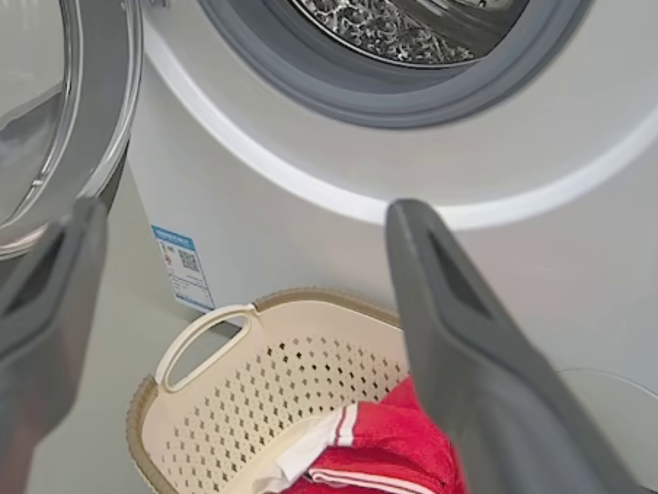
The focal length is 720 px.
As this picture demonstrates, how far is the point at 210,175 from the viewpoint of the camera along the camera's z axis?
65.4 centimetres

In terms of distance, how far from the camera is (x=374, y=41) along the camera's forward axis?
0.58 m

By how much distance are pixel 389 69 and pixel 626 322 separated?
0.787ft

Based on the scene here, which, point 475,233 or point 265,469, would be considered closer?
point 475,233

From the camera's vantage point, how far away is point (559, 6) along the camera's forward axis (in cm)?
42.5

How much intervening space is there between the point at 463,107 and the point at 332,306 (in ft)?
0.72

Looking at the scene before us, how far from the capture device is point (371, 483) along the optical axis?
0.54 meters

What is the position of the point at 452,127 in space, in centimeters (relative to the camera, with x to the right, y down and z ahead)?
(8.2, -8.4, 51.5)

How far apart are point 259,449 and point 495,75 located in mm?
397

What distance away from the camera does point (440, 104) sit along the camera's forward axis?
0.50 meters

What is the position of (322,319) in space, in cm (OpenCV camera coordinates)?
(-0.9, 6.3, 64.5)

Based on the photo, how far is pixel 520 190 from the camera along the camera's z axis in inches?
20.13

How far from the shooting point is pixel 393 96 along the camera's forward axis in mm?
523

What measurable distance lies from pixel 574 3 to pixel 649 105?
72 mm

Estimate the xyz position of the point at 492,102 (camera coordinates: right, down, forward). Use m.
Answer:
(0.104, -0.096, 0.489)

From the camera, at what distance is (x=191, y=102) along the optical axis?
2.019 ft

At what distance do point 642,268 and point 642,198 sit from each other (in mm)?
52

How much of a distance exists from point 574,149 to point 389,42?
0.18 metres

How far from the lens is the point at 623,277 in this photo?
49.0 cm
